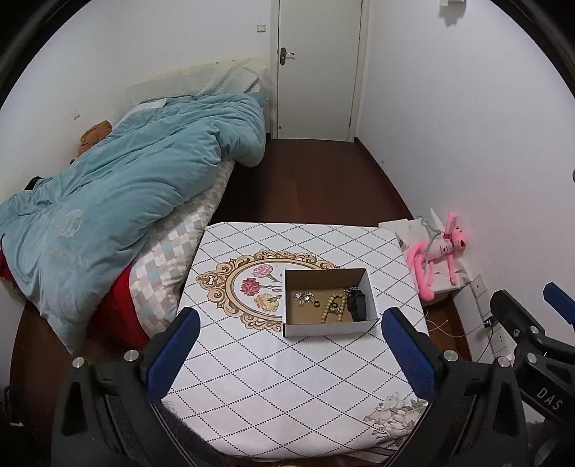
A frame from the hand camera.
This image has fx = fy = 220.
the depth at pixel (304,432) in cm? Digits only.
28
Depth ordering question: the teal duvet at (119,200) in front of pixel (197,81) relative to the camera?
Yes
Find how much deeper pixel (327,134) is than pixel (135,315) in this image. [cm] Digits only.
176
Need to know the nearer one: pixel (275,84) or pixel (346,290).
pixel (346,290)
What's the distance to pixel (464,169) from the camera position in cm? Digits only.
72
